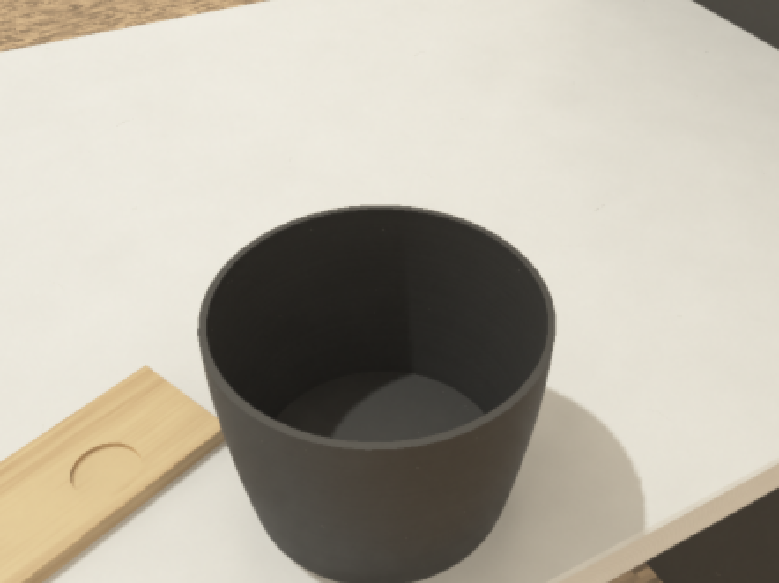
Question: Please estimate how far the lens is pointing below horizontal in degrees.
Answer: about 42°

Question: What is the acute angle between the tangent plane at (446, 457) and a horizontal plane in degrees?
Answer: about 88°

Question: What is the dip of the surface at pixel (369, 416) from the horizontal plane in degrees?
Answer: about 0°

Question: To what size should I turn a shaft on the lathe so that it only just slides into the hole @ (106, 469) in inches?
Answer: about 1.3 inches

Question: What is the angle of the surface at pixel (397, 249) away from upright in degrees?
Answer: about 3°

